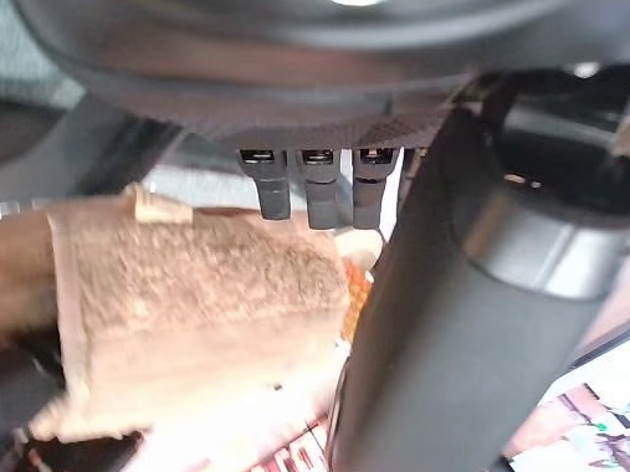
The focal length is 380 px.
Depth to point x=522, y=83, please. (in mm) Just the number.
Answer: 51
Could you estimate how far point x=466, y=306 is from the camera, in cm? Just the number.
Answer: 5.8
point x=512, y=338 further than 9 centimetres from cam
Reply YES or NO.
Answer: NO
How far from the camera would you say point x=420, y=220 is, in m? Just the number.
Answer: 0.063
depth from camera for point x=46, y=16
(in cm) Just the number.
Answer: 5.3
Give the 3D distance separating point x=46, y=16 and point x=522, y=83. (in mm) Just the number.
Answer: 65
